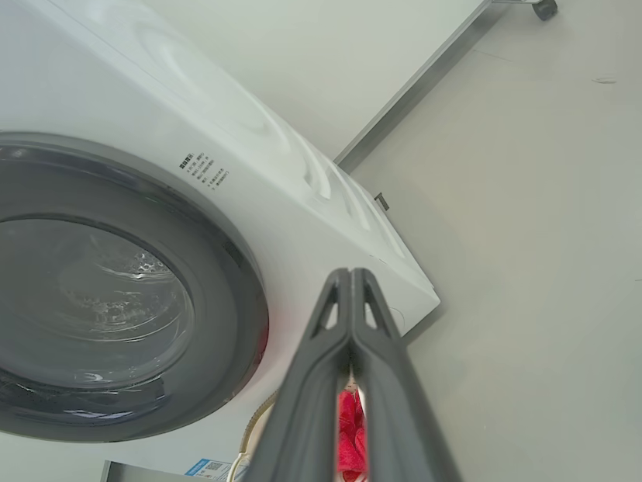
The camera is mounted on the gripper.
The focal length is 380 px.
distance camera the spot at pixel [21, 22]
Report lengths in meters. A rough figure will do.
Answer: Approximately 0.31 m.
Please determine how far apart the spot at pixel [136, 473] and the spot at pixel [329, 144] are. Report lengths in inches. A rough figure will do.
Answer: Approximately 45 in.
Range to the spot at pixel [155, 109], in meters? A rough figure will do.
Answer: Approximately 0.37 m.
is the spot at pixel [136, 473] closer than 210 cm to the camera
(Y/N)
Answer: Y.
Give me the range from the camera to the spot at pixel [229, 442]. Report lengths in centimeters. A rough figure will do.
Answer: Approximately 67 cm.
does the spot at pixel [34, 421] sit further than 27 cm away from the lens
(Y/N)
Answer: Y.
